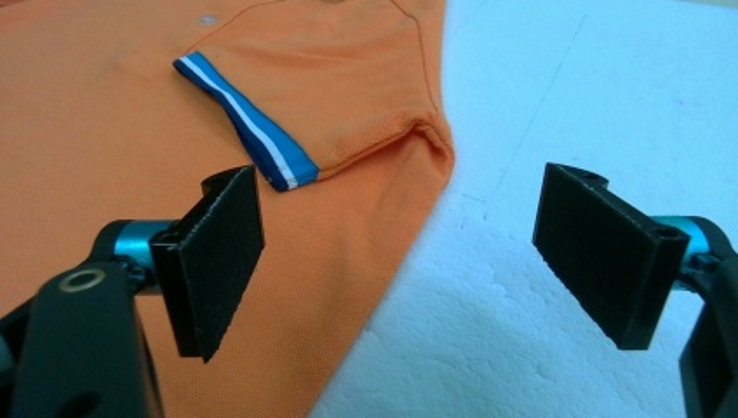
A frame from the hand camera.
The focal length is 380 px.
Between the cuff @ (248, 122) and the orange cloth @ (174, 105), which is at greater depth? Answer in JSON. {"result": "orange cloth"}
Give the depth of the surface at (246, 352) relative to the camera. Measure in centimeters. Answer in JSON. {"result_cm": 11.8}
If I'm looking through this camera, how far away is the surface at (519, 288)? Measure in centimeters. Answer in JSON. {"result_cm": 13.1}
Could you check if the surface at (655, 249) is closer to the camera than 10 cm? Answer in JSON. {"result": true}
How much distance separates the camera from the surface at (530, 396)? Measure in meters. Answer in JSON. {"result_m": 0.109}
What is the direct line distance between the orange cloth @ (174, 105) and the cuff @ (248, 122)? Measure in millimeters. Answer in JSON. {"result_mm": 59}
